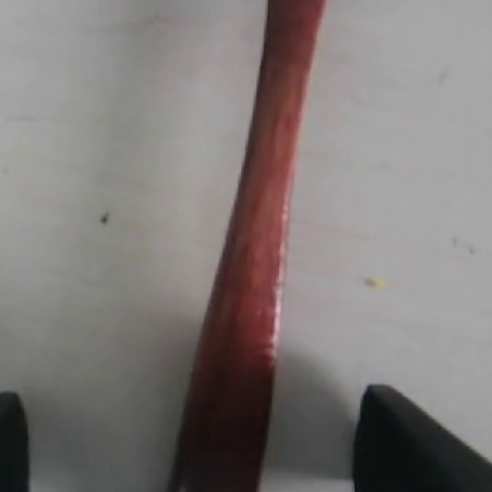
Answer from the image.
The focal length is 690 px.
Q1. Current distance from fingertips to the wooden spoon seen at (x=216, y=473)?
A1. 0.7 centimetres

